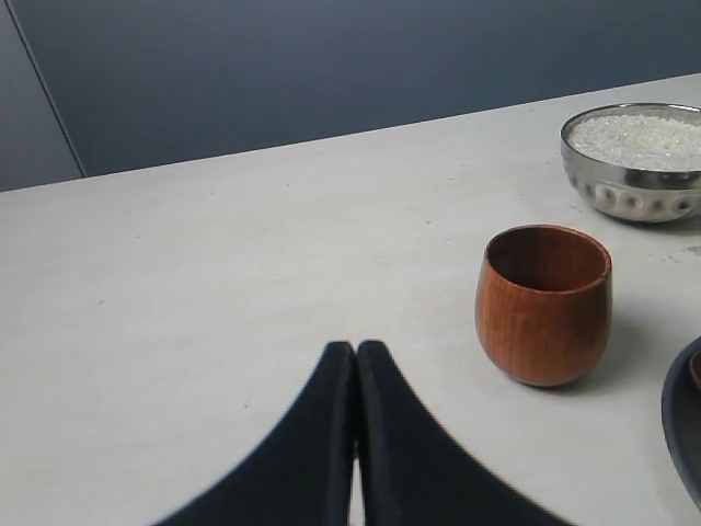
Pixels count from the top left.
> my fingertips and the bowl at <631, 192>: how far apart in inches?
14
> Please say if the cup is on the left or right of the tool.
right
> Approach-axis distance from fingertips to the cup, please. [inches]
6
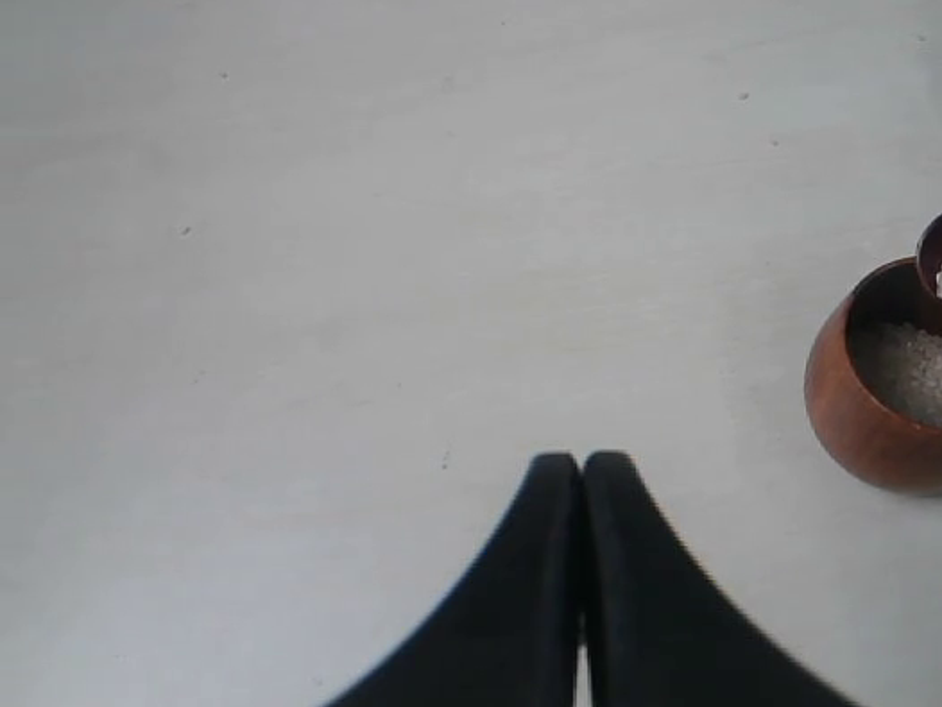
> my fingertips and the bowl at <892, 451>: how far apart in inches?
8
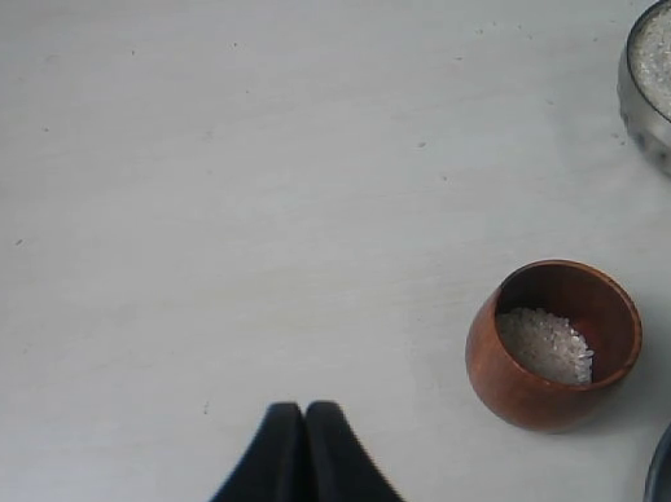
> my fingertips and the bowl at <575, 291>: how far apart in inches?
10
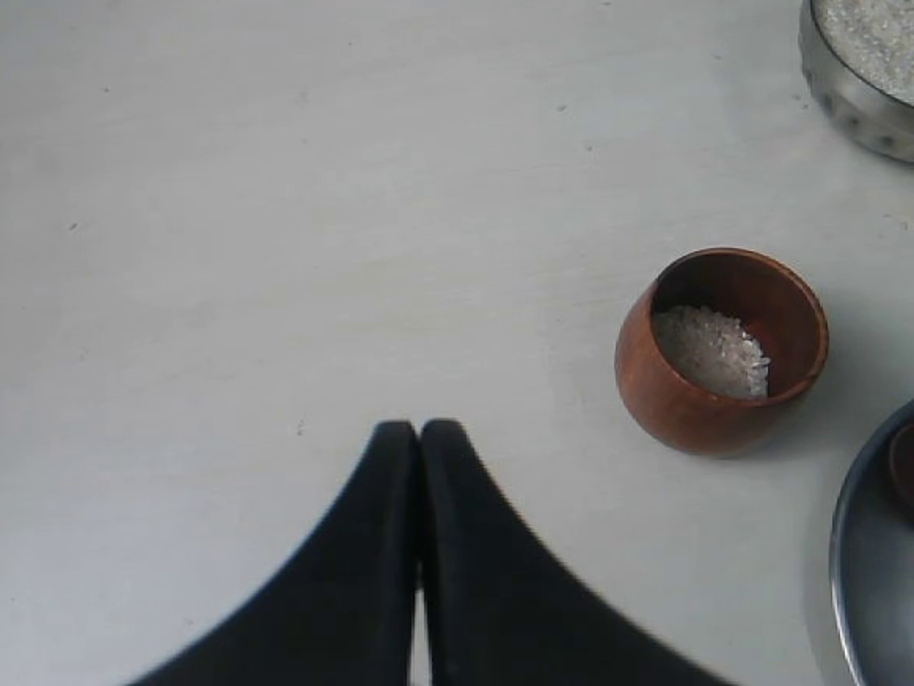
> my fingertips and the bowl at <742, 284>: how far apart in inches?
10
